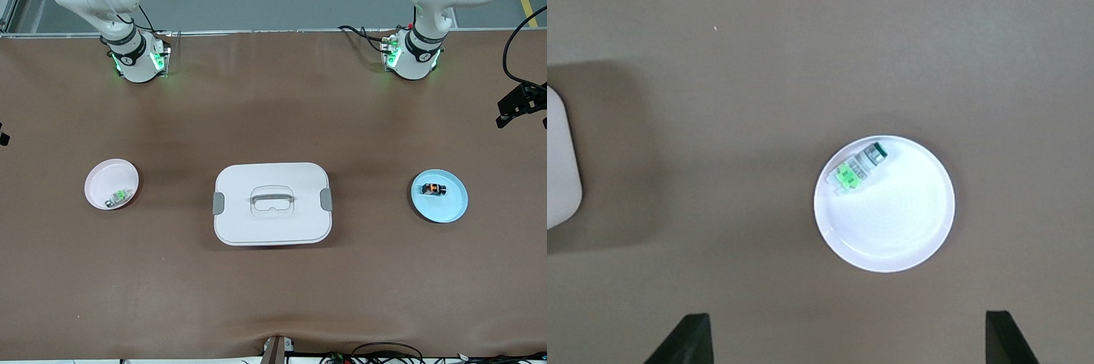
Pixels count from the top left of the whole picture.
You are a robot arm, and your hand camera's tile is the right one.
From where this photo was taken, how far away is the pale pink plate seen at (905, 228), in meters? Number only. 0.625
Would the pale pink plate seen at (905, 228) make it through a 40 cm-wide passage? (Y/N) Y.
